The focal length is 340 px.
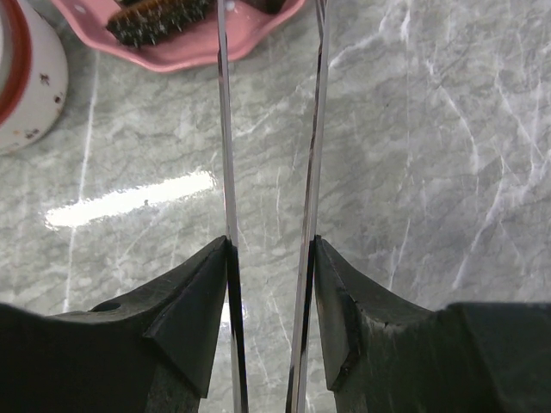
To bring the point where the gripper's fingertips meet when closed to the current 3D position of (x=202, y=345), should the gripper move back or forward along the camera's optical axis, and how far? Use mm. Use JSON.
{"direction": "back", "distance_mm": 47}

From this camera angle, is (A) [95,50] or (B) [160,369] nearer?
(B) [160,369]

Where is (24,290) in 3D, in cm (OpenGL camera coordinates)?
(-18.8, -6.3, -24.5)

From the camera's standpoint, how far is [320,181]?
9.33 inches

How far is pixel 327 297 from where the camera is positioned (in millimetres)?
100

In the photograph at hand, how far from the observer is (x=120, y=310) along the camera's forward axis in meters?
0.071

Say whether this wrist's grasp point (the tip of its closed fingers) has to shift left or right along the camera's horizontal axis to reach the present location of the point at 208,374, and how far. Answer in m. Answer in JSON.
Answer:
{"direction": "left", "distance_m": 0.019}

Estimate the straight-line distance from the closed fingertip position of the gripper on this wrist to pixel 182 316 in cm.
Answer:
6.9

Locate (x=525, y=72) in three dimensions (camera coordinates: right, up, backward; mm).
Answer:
(169, 91, -232)

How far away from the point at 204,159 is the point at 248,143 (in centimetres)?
3.3

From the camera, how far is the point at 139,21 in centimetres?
20.6

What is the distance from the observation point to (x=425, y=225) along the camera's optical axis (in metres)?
0.235

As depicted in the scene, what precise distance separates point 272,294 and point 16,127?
198mm

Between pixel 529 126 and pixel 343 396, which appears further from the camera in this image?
pixel 529 126

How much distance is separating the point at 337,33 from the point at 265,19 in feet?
0.166

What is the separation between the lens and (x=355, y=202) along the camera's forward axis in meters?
0.237

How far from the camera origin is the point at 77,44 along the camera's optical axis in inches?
9.51

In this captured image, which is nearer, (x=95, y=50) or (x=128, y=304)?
(x=128, y=304)

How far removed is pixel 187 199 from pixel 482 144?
21.0cm

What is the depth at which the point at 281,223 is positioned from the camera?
0.782 feet

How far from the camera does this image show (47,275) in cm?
24.4

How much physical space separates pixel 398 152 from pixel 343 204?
0.172 feet

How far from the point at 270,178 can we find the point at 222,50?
92 millimetres

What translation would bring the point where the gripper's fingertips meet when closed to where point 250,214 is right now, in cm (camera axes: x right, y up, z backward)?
(-1.7, 1.1, -9.0)

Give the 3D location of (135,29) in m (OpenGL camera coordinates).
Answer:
(-0.091, 0.109, -0.208)
